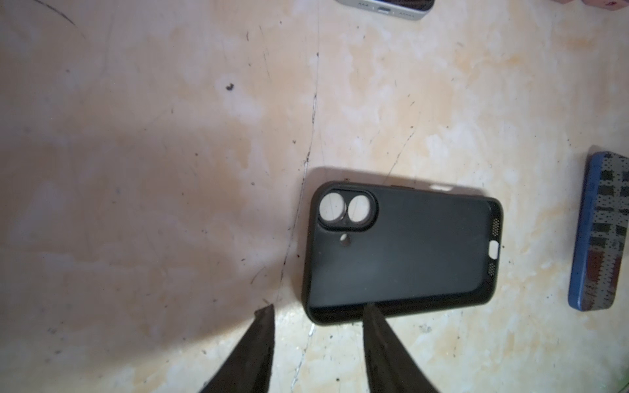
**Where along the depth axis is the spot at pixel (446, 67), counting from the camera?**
15.1 centimeters

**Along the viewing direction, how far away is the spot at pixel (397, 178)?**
14.2 centimeters

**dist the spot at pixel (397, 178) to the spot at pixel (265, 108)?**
8.9 centimeters

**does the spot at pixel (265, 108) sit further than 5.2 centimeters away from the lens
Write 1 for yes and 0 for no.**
1

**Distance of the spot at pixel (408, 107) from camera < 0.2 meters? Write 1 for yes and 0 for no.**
1

